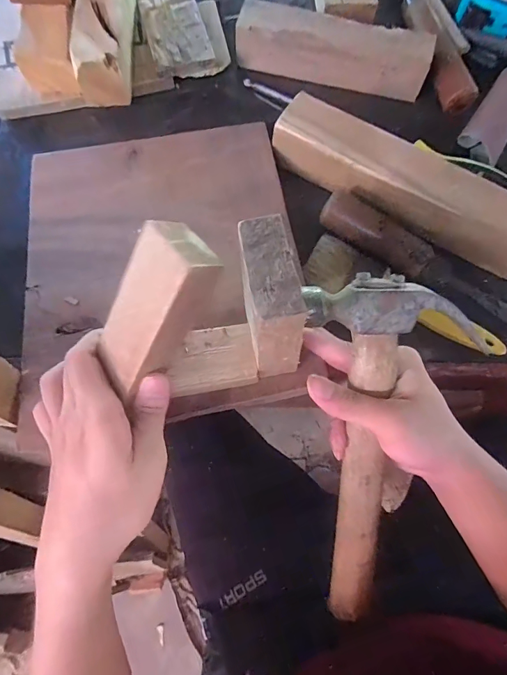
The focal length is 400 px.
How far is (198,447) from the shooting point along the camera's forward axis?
47.9 centimetres

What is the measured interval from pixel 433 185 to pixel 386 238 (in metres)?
0.056

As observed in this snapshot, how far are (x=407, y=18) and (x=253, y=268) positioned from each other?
0.416 m

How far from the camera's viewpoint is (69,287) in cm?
32.3

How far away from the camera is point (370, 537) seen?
305 millimetres

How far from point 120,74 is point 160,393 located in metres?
0.306

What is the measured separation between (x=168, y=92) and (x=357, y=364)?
0.356 m

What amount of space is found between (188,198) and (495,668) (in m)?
0.484

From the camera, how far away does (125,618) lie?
2.729 ft

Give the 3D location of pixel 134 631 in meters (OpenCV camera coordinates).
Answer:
(-0.248, 0.610, 0.825)

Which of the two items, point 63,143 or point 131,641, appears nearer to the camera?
point 63,143

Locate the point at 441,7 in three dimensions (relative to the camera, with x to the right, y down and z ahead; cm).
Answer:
(20.0, -35.1, 42.2)

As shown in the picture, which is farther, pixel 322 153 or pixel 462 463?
pixel 322 153

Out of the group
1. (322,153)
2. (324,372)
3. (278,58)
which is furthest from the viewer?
(278,58)

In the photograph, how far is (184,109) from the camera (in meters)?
0.420

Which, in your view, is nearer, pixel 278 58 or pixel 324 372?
pixel 324 372

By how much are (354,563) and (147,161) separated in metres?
0.385

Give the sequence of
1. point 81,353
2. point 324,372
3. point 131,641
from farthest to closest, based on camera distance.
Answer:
point 131,641 → point 324,372 → point 81,353

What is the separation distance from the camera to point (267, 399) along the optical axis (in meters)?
0.303

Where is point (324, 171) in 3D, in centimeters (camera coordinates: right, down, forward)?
(6.3, -14.9, 35.7)

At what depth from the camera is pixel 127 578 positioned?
2.843 feet

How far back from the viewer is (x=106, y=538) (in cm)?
22.6

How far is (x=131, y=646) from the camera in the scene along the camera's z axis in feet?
2.673
